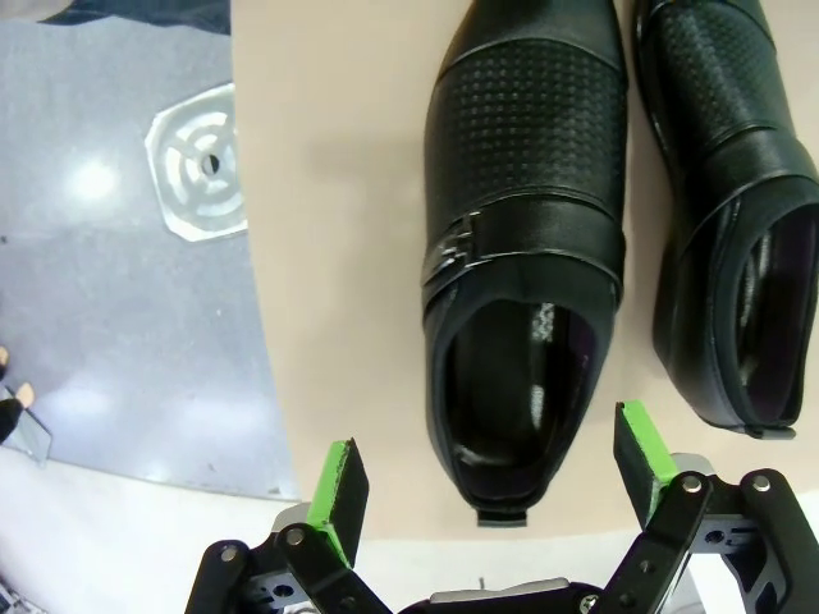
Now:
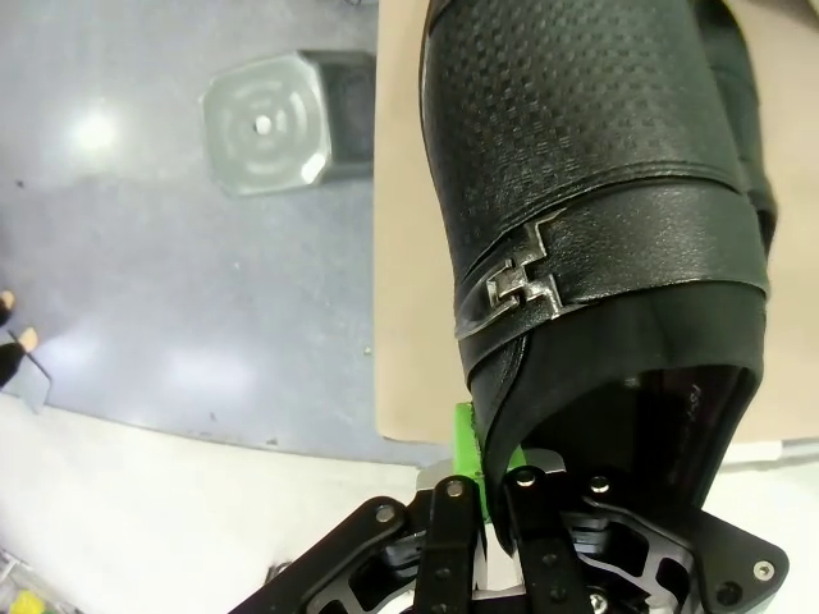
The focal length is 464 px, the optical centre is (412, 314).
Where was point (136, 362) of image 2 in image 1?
[130, 414]
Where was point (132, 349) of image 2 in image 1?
[125, 402]
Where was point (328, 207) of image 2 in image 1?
hidden
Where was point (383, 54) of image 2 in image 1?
[231, 54]
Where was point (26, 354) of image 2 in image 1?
[24, 410]
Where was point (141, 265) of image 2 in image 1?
[125, 316]
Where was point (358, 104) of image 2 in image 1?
hidden
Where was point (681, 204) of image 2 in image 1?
moved
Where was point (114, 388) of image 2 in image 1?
[112, 441]
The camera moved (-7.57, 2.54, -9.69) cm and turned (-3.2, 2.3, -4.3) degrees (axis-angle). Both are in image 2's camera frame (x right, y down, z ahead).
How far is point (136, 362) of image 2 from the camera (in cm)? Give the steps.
Match in image 1: (130, 414)
Lens distortion: too large to triangulate
Depth by eye ≈ 157.2 cm
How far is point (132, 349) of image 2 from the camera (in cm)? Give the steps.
Match in image 1: (125, 402)
Lens distortion: too large to triangulate
Depth by eye ≈ 155.0 cm
